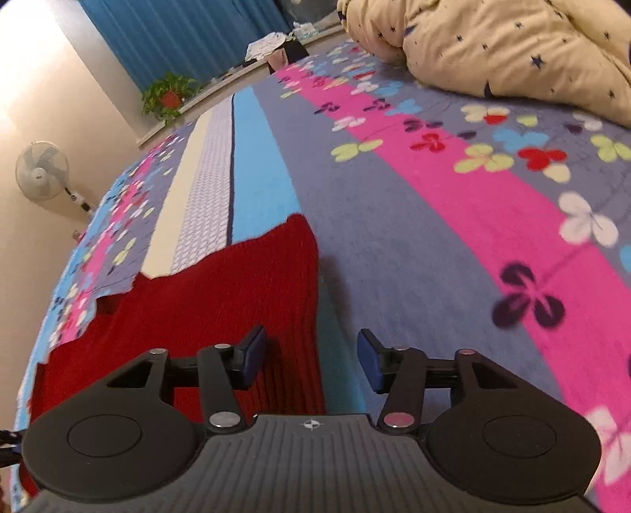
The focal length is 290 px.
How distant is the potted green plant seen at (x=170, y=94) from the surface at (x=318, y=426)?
2262 mm
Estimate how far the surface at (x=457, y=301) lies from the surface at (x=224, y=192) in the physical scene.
424 mm
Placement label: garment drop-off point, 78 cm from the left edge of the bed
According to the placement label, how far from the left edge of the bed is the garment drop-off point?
78 cm
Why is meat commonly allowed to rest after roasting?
Resting helps the meat retain its juices when it is carved.
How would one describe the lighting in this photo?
Indoor lighting, brightest at the upper left
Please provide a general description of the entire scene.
The photo shows a bed covered with a colourful striped and floral sheet, on which a red knitted item is lying. A cream bedcover with dark stars is bunched at the far side, while a small fan, a plant and a blue curtain appear in the background. Dark gripper fingers are visible along the lower edge.
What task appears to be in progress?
Possibly folding or handling a knitted garment
